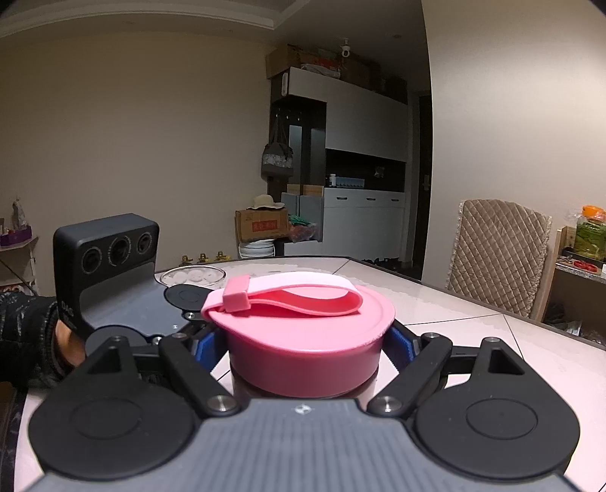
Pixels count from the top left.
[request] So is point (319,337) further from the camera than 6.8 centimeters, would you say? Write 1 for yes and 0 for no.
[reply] 1
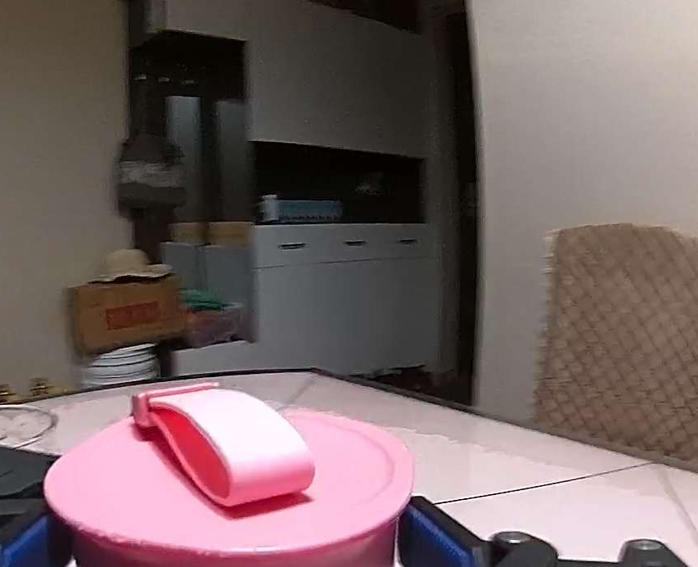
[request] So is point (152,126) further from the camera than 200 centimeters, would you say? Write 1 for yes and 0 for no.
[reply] 1
